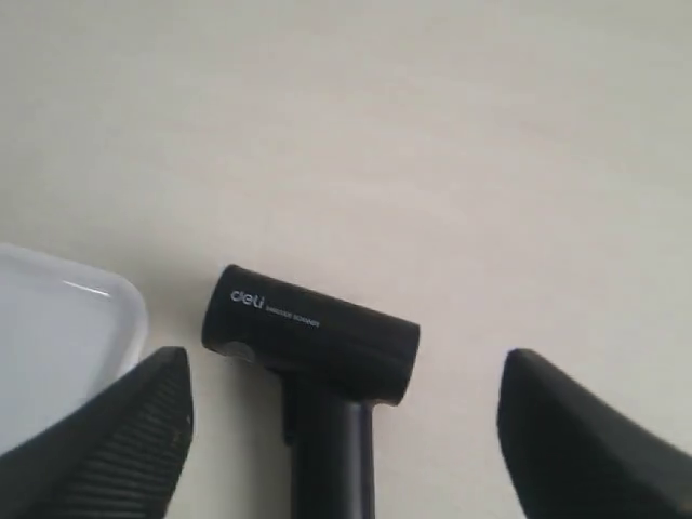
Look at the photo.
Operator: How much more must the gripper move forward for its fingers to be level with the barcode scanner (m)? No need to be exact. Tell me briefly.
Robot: 0.09 m forward.
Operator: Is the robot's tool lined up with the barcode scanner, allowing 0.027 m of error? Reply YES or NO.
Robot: NO
